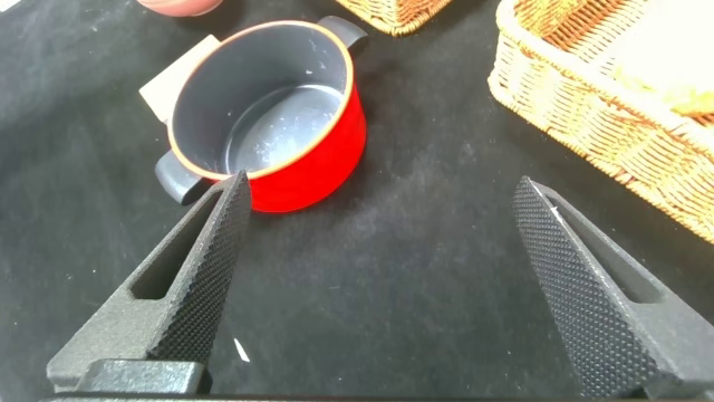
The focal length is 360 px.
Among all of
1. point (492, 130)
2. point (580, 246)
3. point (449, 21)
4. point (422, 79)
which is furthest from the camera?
point (449, 21)

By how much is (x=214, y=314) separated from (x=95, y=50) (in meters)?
0.524

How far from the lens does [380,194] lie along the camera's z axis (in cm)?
28.1

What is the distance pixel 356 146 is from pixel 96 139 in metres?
0.302

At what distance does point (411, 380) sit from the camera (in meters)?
0.222

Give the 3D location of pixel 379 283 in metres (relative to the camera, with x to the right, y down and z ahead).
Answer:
(0.018, 0.054, 0.252)

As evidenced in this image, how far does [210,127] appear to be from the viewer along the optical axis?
321mm

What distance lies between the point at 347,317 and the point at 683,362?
19.7 centimetres

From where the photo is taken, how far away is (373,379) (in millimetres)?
227

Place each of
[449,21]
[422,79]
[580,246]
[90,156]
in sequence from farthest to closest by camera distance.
[90,156] > [449,21] > [422,79] > [580,246]

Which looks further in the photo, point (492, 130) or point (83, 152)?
point (83, 152)

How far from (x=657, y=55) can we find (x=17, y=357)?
0.535 m

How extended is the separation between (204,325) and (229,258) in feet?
0.072

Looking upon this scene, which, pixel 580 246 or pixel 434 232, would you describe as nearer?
pixel 580 246

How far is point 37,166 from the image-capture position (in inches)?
15.41

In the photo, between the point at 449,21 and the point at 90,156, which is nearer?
the point at 449,21

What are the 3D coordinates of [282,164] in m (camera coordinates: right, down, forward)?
(-0.046, -0.025, 0.232)

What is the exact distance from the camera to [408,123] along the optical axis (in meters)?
0.303

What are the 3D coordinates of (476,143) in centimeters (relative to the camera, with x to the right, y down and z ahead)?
(9.5, -4.7, 28.1)

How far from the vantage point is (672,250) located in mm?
219

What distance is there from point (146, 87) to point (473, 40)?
332 millimetres

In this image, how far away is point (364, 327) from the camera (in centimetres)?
24.2

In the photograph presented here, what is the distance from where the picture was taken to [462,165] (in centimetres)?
27.5
